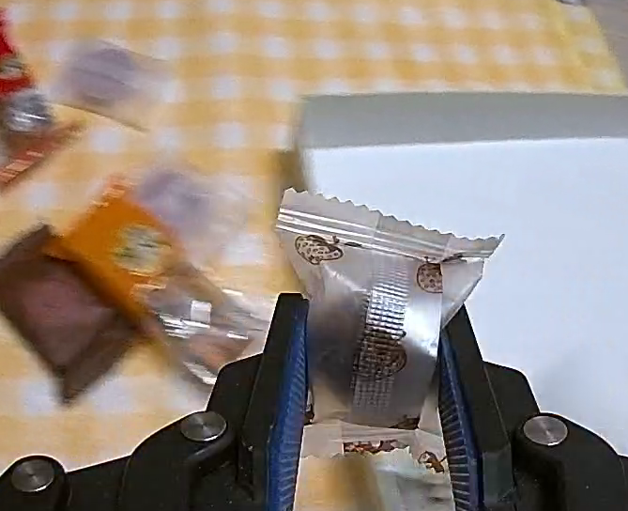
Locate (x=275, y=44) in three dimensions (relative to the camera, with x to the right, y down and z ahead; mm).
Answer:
(-31, -158, 440)

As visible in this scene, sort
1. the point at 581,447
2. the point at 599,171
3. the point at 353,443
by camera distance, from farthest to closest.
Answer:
the point at 599,171 → the point at 353,443 → the point at 581,447

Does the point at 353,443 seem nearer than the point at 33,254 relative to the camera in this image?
Yes

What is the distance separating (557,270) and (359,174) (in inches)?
6.09

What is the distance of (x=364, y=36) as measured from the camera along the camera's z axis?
465mm

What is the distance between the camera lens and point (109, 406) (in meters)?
0.306

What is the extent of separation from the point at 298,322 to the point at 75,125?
31.7cm

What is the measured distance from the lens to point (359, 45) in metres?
0.459

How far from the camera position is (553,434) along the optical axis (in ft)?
0.257

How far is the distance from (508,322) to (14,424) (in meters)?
0.300

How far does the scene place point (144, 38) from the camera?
0.414 meters

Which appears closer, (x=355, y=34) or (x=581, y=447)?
(x=581, y=447)

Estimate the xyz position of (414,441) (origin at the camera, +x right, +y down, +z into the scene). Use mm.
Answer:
(19, 37, 117)

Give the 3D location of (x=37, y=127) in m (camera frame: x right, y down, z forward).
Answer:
(-0.178, -0.076, 0.353)

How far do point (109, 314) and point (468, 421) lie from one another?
0.888 feet

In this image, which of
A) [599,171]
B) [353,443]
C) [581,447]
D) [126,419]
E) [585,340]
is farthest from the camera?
[599,171]

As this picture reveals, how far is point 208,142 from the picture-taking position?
39.2cm

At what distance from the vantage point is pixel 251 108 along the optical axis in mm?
411

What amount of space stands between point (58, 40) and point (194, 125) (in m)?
0.126

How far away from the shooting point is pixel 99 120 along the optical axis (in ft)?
1.246

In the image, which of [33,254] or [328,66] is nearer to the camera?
[33,254]

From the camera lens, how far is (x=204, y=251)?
0.358 meters

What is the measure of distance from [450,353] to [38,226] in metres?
0.301
